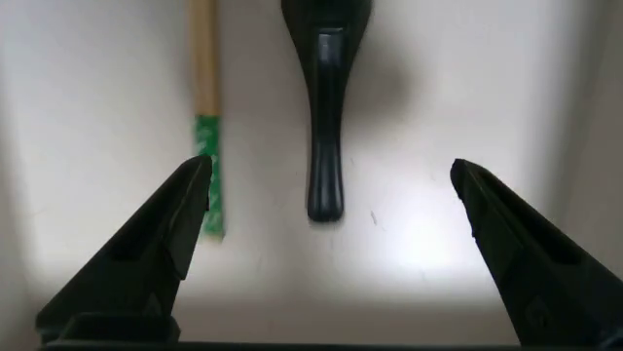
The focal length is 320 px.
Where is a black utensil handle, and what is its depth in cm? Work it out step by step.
Position in the image: (325, 196)
Opposite edges: (312, 124), (340, 125)
Span in pixels = sqrt((340 - 312)**2 + (125 - 124)**2) = 28 px
Physical span ~ 1.5 cm
Depth = focal length * physical span / span in pixels = 320 * 1.5 / 28 = 17.1 cm
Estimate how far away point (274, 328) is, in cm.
21.3
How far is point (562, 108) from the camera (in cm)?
16.7
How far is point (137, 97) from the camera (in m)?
0.169
